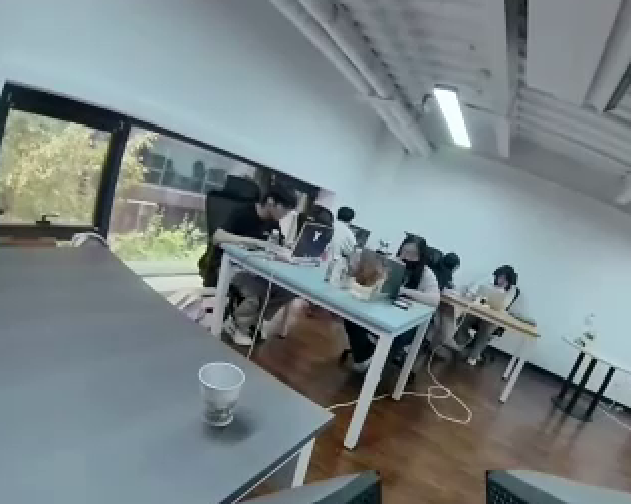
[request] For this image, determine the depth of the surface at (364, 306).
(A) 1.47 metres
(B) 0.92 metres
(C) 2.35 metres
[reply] A
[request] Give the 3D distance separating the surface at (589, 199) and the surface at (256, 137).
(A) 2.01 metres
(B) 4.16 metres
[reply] B
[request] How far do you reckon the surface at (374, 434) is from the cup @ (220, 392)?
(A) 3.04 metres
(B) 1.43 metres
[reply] B
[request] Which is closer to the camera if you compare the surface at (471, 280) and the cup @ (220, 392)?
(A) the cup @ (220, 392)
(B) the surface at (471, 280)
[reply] A
